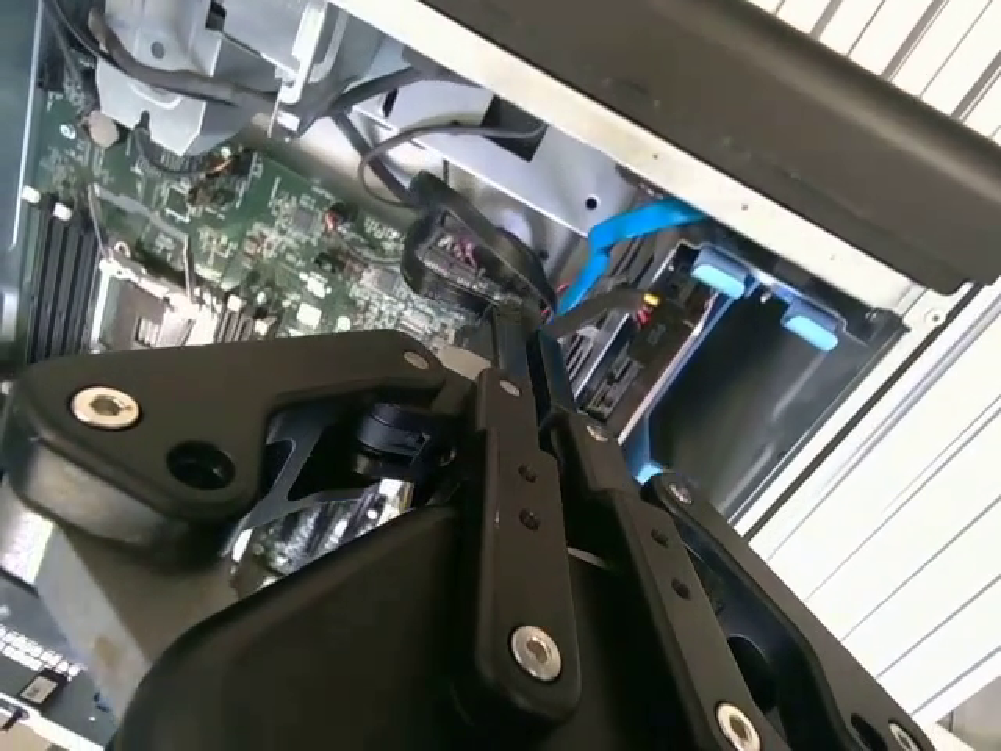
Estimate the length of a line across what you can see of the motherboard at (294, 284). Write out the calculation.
True span ≈ 24.8 cm
Opposite edges: (57, 216), (454, 331)
Apparent span = √((454 − 57)² + (331 − 216)²) = 413 px
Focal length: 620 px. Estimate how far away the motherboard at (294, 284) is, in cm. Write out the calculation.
Distance = focal length × true span / apparent span = 620 × 24.8 / 413 = 37.2 cm
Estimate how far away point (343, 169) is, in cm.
35.1
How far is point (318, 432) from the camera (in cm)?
9.8
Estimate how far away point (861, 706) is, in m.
0.081
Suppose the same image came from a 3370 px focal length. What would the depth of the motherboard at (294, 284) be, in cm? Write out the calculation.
Distance = focal length × true span / apparent span = 3370 × 24.8 / 413 = 202.4 cm
